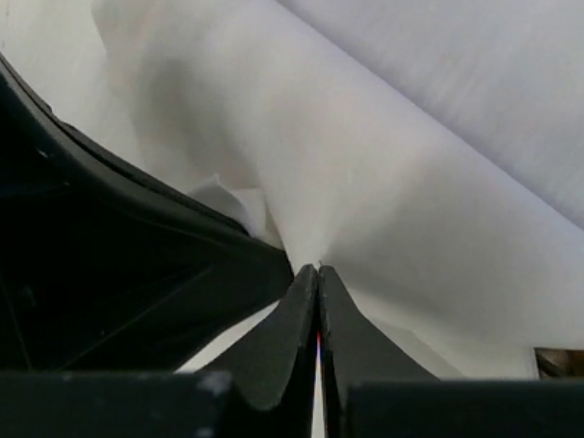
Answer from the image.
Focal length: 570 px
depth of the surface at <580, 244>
~5.5 inches

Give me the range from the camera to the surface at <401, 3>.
~6.5 inches

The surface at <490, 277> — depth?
~5.7 inches

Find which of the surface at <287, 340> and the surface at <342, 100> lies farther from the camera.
The surface at <342, 100>

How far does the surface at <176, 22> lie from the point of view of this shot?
~7.6 inches

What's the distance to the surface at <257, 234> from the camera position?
~6.7 inches

